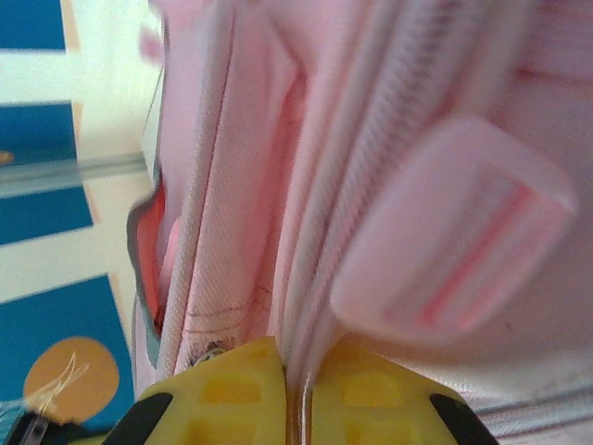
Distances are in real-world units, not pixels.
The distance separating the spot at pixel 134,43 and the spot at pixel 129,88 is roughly 11 centimeters.
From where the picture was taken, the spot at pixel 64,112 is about 58 centimeters away.
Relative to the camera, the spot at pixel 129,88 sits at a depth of 57 centimeters.
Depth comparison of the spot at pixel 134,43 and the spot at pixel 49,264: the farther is the spot at pixel 49,264.
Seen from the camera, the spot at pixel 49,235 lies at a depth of 75 centimeters.
